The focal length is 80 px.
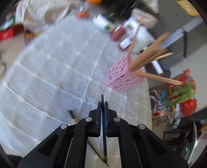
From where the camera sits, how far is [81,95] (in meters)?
0.203

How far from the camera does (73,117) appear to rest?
16.9 cm

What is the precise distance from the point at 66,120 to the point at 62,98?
5.3 cm

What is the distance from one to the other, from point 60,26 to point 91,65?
9.88 inches

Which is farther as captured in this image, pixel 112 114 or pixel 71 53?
pixel 71 53

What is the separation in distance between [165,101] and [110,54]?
505 mm

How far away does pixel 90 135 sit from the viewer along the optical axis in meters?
0.064

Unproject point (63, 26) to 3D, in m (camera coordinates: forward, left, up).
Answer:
(0.254, 0.179, 0.258)

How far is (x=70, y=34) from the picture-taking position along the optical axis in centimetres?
26.3

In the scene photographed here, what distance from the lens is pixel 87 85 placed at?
0.738 feet

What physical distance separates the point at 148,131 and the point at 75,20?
0.511 metres

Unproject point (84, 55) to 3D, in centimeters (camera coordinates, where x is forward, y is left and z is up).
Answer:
(26.2, 6.8, 10.3)

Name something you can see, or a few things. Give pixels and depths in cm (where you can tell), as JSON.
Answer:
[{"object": "desk", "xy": [51, 72], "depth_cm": 17.8}, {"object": "thin black chopstick", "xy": [104, 129]}, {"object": "pink lattice basket", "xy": [120, 76], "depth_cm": 20.9}]

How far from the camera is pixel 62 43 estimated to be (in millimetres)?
229

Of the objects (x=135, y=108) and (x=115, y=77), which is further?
(x=135, y=108)

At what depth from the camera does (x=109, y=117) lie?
8.3 centimetres

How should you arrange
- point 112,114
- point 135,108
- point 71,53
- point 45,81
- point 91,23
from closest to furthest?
1. point 112,114
2. point 45,81
3. point 71,53
4. point 135,108
5. point 91,23

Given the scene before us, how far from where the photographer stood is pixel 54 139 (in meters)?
0.046
